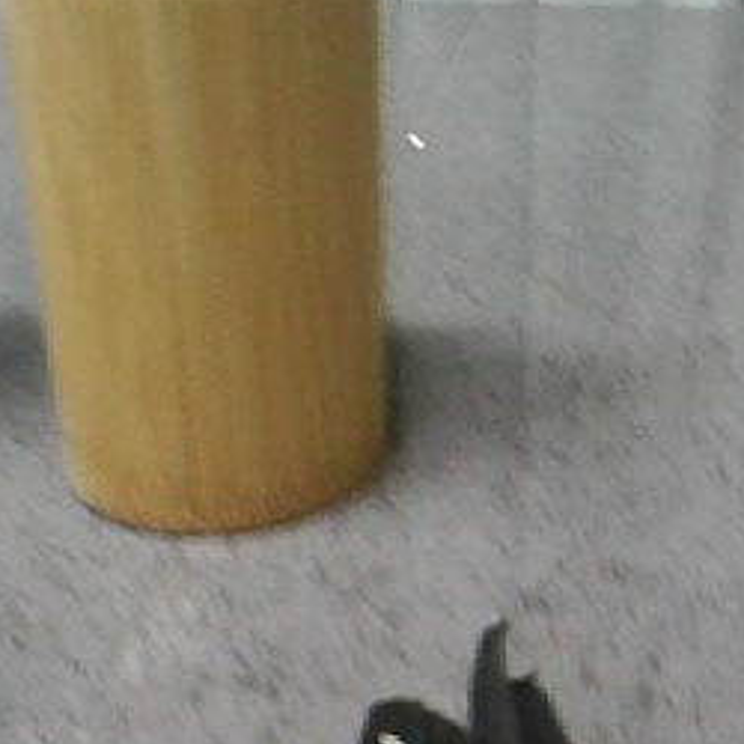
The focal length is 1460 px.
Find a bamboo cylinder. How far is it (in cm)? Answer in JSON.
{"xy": [188, 40], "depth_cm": 28.0}
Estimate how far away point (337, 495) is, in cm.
35.1
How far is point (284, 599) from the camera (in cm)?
32.0
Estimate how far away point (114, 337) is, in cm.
31.5
